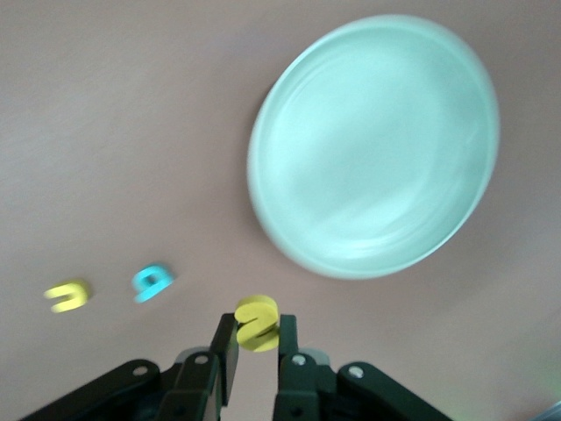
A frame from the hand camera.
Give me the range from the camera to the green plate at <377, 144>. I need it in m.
0.278 m from the camera.
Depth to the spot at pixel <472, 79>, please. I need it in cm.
25.6 cm, roughly.
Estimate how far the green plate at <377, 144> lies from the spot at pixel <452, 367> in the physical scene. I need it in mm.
278 mm or so.
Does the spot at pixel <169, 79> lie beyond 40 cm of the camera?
no
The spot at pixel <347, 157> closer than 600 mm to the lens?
yes
